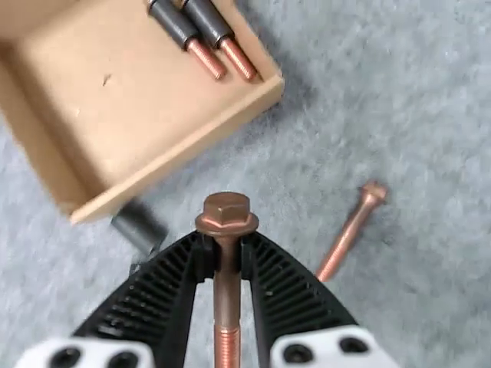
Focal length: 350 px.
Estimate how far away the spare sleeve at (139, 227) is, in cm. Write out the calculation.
True span ≈ 2.2 cm
Edge pixels: (128, 240), (150, 217)
Apparent span = √((150 - 128)² + (240 - 217)²) = 32 px
Distance from the camera = focal length × true span / apparent span = 350 × 2.2 / 32 = 24.1 cm
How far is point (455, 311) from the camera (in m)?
0.227
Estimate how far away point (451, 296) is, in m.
0.228
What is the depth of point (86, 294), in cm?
25.4
